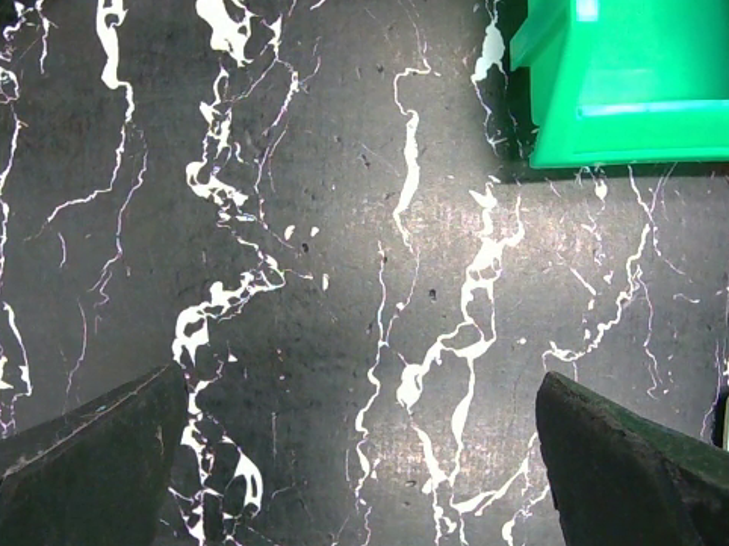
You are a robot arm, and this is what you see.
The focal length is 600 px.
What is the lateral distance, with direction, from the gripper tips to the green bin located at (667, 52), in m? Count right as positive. 0.15
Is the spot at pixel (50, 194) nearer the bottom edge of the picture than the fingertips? nope
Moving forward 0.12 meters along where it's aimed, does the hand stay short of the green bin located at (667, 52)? yep
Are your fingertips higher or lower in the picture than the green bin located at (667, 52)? lower
